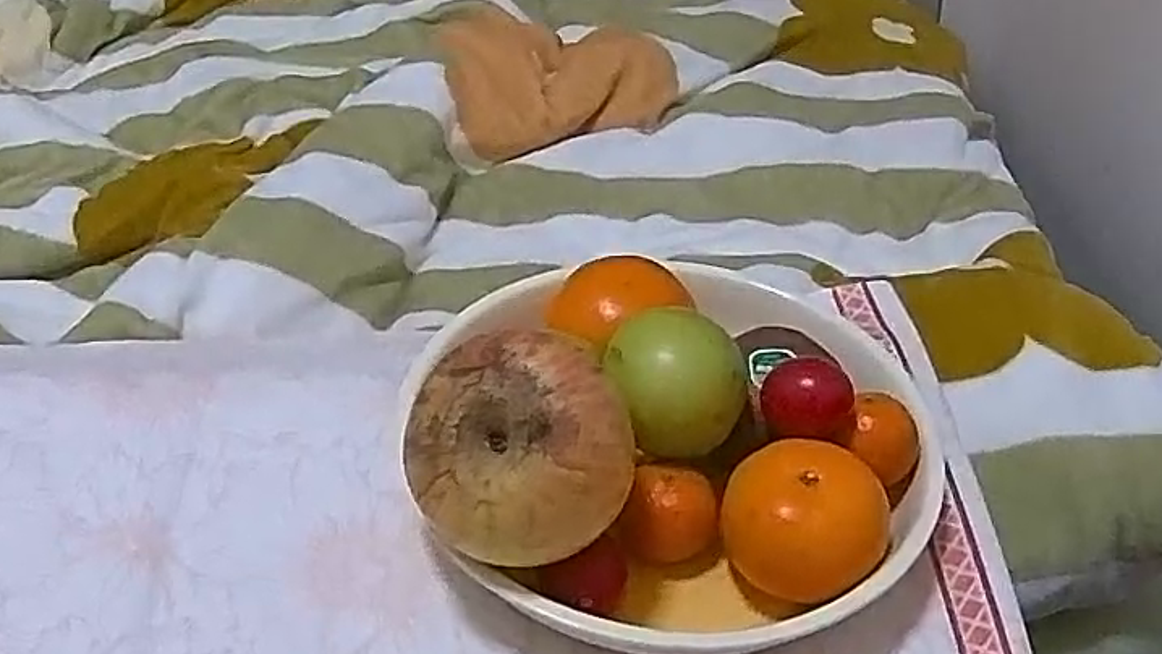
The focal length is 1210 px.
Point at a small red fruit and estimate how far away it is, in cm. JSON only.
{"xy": [811, 397], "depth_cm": 41.3}
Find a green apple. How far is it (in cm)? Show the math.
Pixel: (675, 368)
Opposite edges: (647, 310), (714, 450)
Size in the image = √((714 − 647)² + (450 − 310)²) = 155 px
Actual size ≈ 5.4 cm
Depth = focal length × actual size / size in the image = 1210 × 5.4 / 155 = 42.2 cm
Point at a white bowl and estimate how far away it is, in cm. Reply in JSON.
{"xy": [559, 615], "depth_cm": 37.6}
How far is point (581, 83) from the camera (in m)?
1.03
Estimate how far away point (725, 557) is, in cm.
43.0
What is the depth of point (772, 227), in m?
0.90
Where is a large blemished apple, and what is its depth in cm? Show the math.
Pixel: (513, 441)
Opposite edges: (458, 344), (575, 552)
Size in the image = √((575 − 458)² + (552 − 344)²) = 239 px
Actual size ≈ 7.3 cm
Depth = focal length × actual size / size in the image = 1210 × 7.3 / 239 = 37.0 cm
